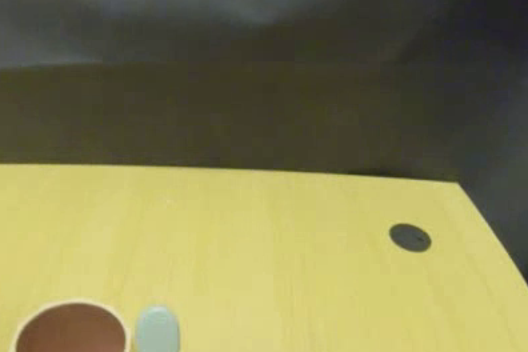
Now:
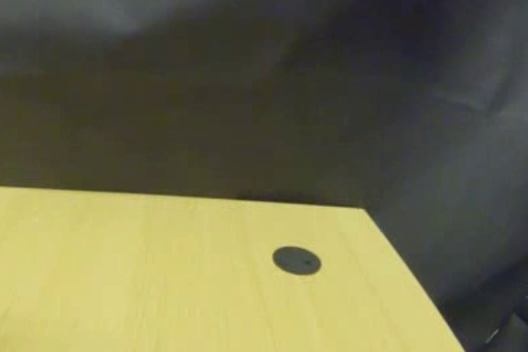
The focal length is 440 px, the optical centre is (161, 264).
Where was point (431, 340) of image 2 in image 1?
[521, 320]
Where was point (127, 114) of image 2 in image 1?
[252, 99]
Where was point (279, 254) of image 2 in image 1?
[394, 231]
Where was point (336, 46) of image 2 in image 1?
[445, 41]
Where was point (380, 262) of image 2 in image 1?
[480, 240]
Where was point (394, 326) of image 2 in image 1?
[493, 306]
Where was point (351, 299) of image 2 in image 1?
[459, 276]
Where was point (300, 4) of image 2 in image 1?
[414, 1]
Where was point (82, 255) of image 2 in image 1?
[226, 239]
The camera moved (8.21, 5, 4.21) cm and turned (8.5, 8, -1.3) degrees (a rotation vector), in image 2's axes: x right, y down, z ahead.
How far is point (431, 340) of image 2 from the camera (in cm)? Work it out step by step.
Match in image 1: (521, 320)
Lens distortion: too large to triangulate
Depth by eye ≈ 32.4 cm
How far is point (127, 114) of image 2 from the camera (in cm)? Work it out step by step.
Match in image 1: (252, 99)
Lens distortion: too large to triangulate
Depth by eye ≈ 48.0 cm
